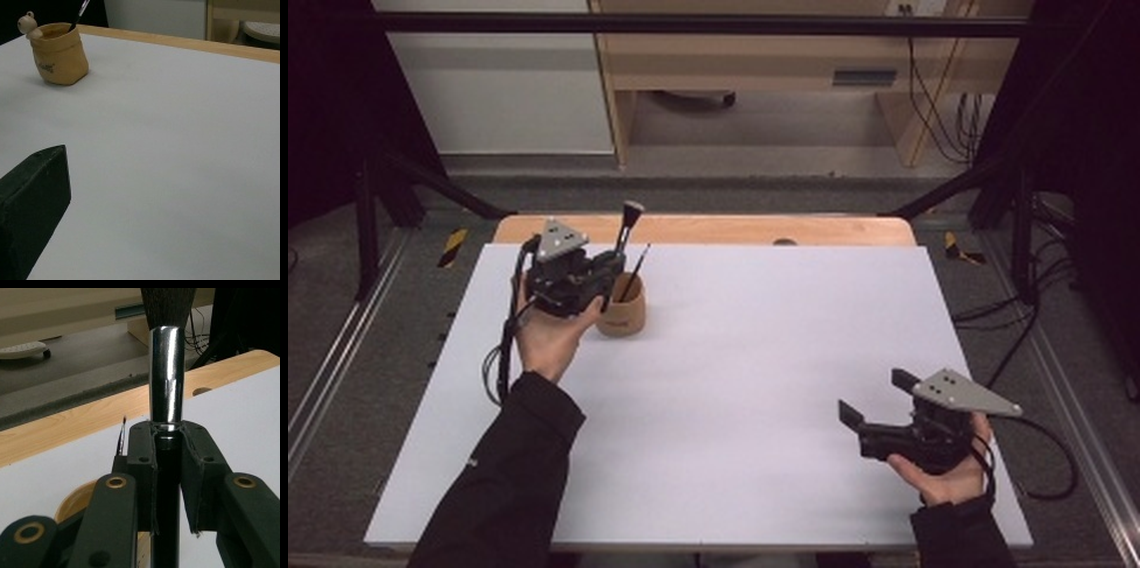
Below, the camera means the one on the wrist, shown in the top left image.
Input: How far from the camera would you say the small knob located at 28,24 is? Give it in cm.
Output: 37.7 centimetres
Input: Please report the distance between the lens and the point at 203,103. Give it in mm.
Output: 335 millimetres
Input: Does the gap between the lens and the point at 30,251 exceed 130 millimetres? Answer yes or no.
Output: no
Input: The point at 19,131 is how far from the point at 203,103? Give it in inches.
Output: 9.7 inches
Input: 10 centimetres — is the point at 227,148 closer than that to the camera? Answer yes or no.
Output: no
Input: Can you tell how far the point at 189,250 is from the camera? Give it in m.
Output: 0.196 metres
